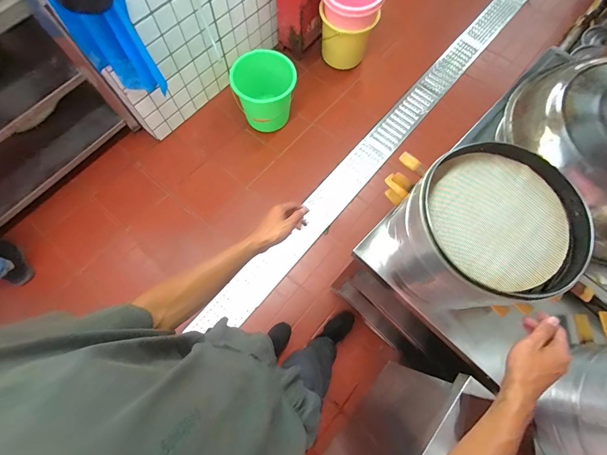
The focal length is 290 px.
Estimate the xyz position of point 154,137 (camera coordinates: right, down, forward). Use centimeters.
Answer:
(-85.8, -52.0, 167.8)

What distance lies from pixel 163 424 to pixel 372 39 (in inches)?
89.94

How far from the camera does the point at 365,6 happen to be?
1.51 metres

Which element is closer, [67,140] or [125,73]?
[125,73]

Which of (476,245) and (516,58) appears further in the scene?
(516,58)

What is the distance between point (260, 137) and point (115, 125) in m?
0.77

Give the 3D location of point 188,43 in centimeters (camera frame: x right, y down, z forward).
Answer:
(-57.4, -91.7, 145.2)

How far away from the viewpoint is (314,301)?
1.46 m

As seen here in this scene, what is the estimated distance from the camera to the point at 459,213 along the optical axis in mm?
539

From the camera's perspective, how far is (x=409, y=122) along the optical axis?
181.8cm

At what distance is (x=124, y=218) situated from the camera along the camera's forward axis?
164.0 cm

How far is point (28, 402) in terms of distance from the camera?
0.19m

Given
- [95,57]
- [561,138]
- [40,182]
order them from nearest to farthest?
1. [561,138]
2. [95,57]
3. [40,182]

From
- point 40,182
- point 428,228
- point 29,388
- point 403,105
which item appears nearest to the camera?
point 29,388

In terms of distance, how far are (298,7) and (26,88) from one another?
4.541ft

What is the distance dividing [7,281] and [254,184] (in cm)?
127.1

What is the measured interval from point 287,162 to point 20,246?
1432 millimetres

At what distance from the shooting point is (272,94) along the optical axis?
1520 millimetres

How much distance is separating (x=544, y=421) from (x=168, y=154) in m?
1.87

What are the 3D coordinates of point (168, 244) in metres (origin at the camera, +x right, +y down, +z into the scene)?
(-0.774, 0.097, 1.674)

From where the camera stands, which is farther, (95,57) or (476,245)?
(95,57)

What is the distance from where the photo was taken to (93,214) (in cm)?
159.8

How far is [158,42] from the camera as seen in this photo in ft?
4.36
